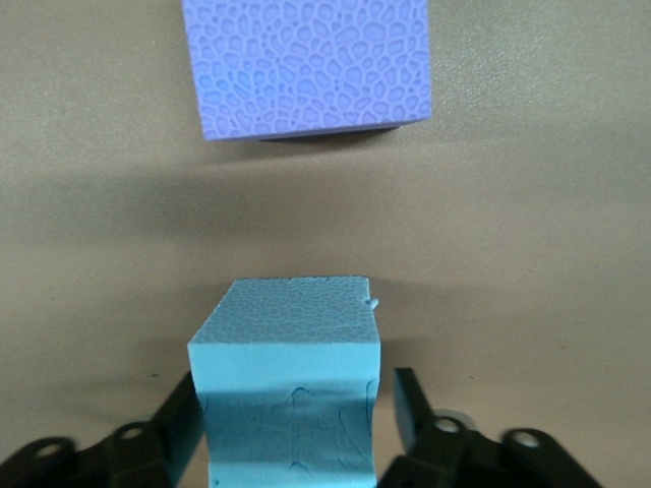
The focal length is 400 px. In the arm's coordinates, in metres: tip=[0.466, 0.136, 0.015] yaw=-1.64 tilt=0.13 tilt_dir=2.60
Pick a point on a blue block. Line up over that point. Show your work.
Blue block: at (285, 386)
Spot straight below the gripper: (302, 388)
Offset right in the picture ≈ 0.000 m
Offset up in the picture ≈ 0.027 m
Picture right, in the arm's axes = (cos(yaw), sin(yaw)) = (cos(-1.64), sin(-1.64)) = (-0.069, -0.998)
Picture up, in the arm's axes = (-sin(yaw), cos(yaw)) = (0.998, -0.069)
Move = offset right * picture right + offset up * picture up = 0.000 * (-0.069, -0.998) + 0.027 * (0.998, -0.069) = (0.027, -0.002) m
Goal = tip + move = (0.466, 0.136) + (0.027, -0.002) = (0.493, 0.134) m
Length of the move = sqrt(0.027^2 + (-0.002)^2) = 0.027 m
Already lined up (within 0.02 m)? 0.027 >= 0.02, so no
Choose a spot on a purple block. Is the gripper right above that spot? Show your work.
Purple block: at (306, 65)
Spot straight below the gripper: (302, 388)
Offset right in the picture ≈ 0.009 m
Offset up in the picture ≈ 0.116 m
Picture right, in the arm's axes = (cos(yaw), sin(yaw)) = (cos(-1.64), sin(-1.64)) = (-0.069, -0.998)
Picture up, in the arm's axes = (-sin(yaw), cos(yaw)) = (0.998, -0.069)
Move = offset right * picture right + offset up * picture up = 0.009 * (-0.069, -0.998) + 0.116 * (0.998, -0.069) = (0.115, -0.017) m
Goal = tip + move = (0.466, 0.136) + (0.115, -0.017) = (0.581, 0.119) m
Length of the move = sqrt(0.115^2 + (-0.017)^2) = 0.116 m
Lined up (within 0.02 m)? 0.116 >= 0.02, so no
